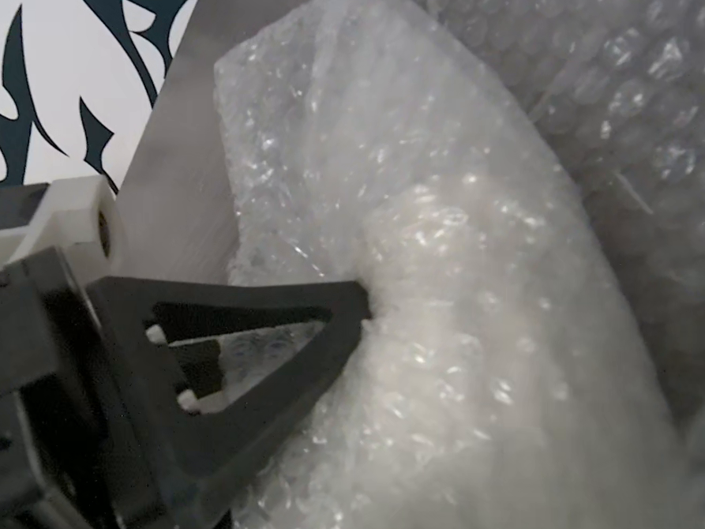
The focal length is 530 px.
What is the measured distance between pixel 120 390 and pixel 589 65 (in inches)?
5.70

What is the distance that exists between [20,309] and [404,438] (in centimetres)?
8.2

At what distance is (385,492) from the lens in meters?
0.11

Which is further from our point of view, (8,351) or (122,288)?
(122,288)

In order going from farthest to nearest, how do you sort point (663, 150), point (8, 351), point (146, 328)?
point (663, 150) > point (146, 328) > point (8, 351)

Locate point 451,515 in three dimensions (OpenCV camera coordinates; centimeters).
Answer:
(1.9, 4.7, 10.6)

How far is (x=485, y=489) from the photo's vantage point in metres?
0.11

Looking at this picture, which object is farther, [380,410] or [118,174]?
[118,174]

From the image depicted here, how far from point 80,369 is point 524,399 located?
3.61 inches

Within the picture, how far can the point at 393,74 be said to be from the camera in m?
0.15

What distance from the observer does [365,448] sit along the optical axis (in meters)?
0.12

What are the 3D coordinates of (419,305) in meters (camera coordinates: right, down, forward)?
(0.014, 0.009, 0.128)

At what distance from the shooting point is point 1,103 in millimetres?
585

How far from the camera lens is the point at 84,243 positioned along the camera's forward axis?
0.15 metres

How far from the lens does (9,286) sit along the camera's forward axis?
0.321 feet

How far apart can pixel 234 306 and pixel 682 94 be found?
116 mm

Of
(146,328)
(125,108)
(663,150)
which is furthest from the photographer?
(125,108)

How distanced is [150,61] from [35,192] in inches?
19.08

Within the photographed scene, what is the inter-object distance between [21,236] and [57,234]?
10mm

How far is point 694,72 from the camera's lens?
14.4 centimetres

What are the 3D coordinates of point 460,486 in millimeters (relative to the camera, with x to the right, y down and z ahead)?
(21, 42, 108)

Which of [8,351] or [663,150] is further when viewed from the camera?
[663,150]

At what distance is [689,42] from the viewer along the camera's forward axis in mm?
147
